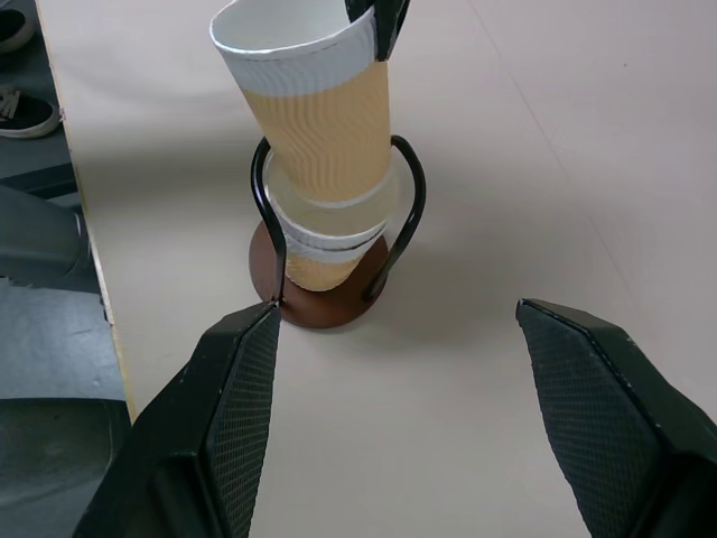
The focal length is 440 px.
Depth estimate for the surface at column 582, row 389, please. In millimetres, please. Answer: 76 millimetres
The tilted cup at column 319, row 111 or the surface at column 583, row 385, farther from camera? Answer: the tilted cup at column 319, row 111
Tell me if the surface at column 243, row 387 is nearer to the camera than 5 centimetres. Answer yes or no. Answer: no
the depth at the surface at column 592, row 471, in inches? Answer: 2.9 inches
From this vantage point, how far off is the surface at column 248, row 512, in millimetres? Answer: 73 millimetres
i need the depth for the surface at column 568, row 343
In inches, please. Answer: 3.2 inches
